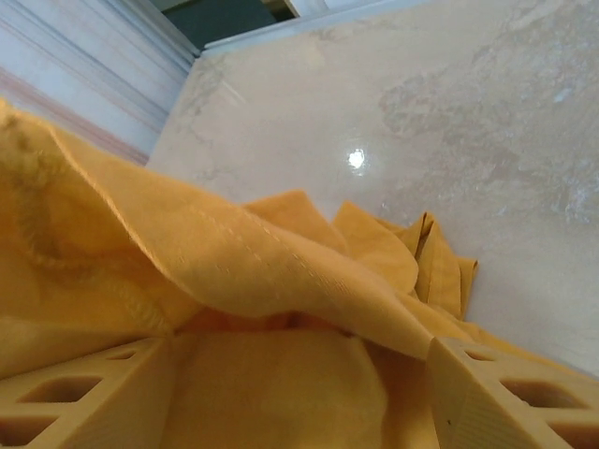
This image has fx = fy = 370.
**Please give the horizontal and the vertical move that line up the jaws with the yellow cloth @ [119, 253].**
Left 0.046m / up 0.024m

**How far in front of the tool tip does the yellow cloth @ [119, 253] sit along the approach axis, ignoring sideways offset?**
0.010m

